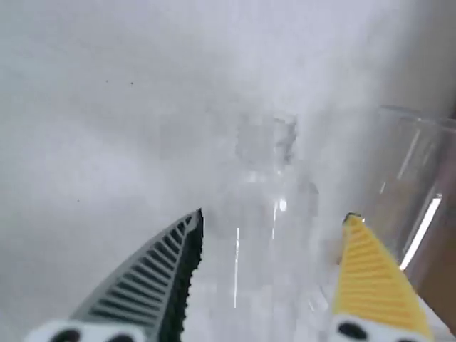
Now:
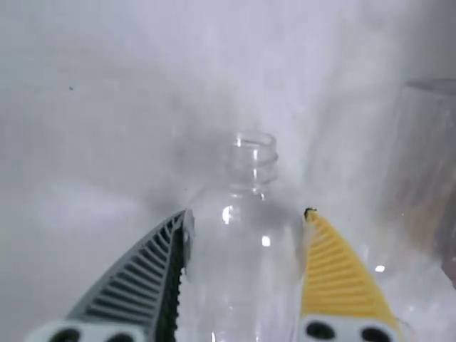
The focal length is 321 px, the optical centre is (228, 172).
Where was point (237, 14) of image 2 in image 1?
[263, 49]
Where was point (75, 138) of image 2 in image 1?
[123, 126]
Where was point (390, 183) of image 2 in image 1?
[366, 193]
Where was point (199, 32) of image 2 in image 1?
[233, 58]
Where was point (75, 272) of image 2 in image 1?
[99, 240]
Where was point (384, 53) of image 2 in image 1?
[368, 91]
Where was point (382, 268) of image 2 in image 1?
hidden
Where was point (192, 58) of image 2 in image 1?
[225, 76]
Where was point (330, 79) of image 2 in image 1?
[327, 105]
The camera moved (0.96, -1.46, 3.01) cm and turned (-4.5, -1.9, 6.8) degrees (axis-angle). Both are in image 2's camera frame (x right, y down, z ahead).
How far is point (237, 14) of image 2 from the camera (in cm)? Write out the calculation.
Same point in image 1: (263, 49)
Lens distortion: small
With the camera's turn undone = (263, 49) rotated by (4.5, 1.9, -6.8) degrees = (258, 15)
Parallax in x = 258 - 237 = 21 px
Pixels from centre = 258 - 228 = 30 px
Depth = (focal length · move right - pixels from centre · move ahead) / parallax = (321 · 0.96 - 30 · 3.01) / 21 = (308.16 - 90.3) / 21 = 217.86 / 21 = 10.4 cm
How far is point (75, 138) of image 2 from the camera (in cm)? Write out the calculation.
Same point in image 1: (123, 126)
Lens distortion: small
With the camera's turn undone = (123, 126) rotated by (4.5, 1.9, -6.8) degrees = (127, 113)
Parallax in x = 127 - 75 = 52 px
Pixels from centre = 127 - 228 = -101 px
Depth = (focal length · move right - pixels from centre · move ahead) / parallax = (321 · 0.96 - (-101) · 3.01) / 52 = (308.16 - (-304.01)) / 52 = 612.17 / 52 = 11.8 cm
